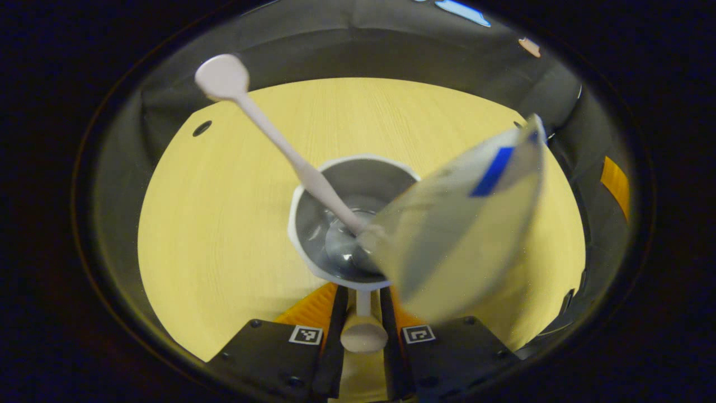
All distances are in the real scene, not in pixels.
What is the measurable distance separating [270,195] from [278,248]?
74 mm

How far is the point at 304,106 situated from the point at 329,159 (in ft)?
0.545

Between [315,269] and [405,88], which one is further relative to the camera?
[405,88]

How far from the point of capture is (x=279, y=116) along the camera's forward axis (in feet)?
0.865

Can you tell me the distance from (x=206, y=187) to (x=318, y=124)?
0.211 m

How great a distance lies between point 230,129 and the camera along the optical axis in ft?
0.822

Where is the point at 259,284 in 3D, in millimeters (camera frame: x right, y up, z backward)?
(-109, -99, -156)

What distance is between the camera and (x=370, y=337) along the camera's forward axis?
0.063 metres

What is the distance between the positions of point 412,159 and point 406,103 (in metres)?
0.181

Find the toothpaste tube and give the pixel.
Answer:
(470, 224)

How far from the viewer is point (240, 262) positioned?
163 mm

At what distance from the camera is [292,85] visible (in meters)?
0.323

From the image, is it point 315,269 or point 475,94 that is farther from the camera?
point 475,94

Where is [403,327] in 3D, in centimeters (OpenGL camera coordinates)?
(2.3, -7.3, -7.1)

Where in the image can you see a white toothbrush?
(263, 123)

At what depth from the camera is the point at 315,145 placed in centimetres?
23.7

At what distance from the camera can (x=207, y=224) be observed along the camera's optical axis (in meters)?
0.177

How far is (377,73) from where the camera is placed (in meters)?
0.367

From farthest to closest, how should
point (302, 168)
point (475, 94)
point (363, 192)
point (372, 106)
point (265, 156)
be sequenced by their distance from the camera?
point (475, 94) > point (372, 106) > point (265, 156) > point (363, 192) > point (302, 168)
